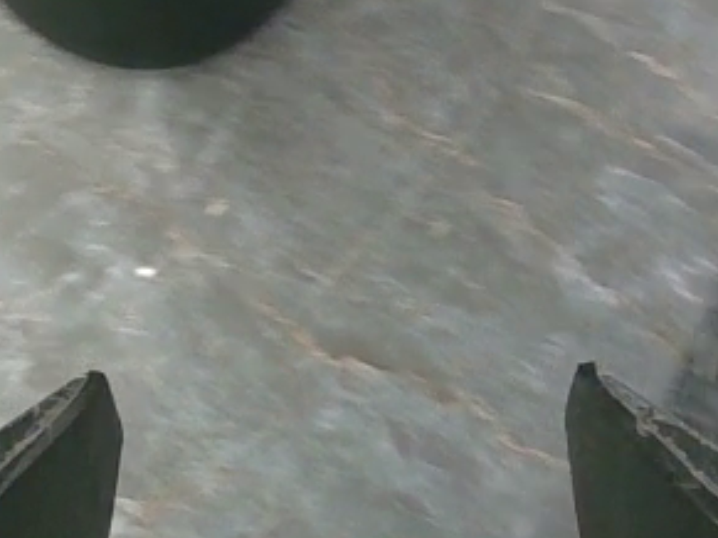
(1) depth of the point at 445,524
(A) 12.4 centimeters (B) 59.7 centimeters (C) 27.2 centimeters
Solution: C
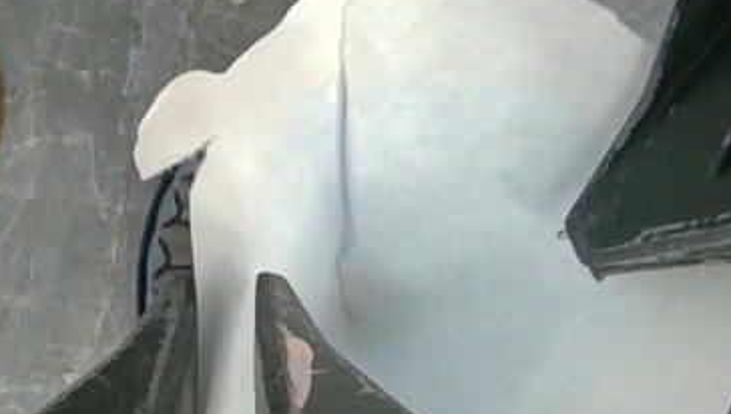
(2) depth of the point at 466,165
(A) 12.3 centimeters (B) 17.6 centimeters
Solution: B
